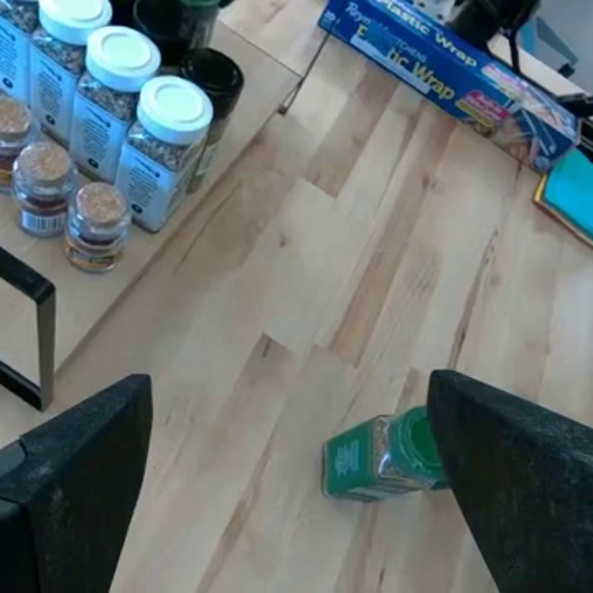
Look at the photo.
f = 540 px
Operator: Putting the green-topped jar at (381, 458) and the white-topped jar at (175, 109) in a lunchbox without changing their sideways order in the image, on which side does the green-topped jar at (381, 458) end up: right or left?
Robot: Right.
Operator: Would the claim 'the green-topped jar at (381, 458) sits to the left of the white-topped jar at (175, 109) from the camera's view' be accurate?
Robot: No.
Operator: Going from the bottom of the image toward the top, which do you get to later: the green-topped jar at (381, 458) or the white-topped jar at (175, 109)?
Robot: The white-topped jar.
